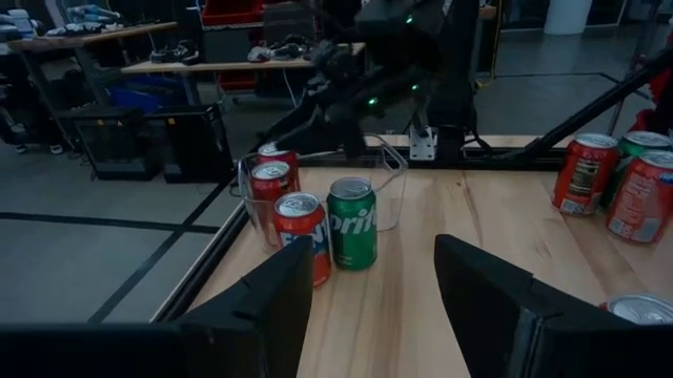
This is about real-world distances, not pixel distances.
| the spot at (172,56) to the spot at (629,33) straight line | 6.90 m. |
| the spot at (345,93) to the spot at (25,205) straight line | 3.17 m. |
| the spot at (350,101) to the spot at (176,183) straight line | 2.61 m. |
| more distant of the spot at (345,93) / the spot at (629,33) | The spot at (629,33). |
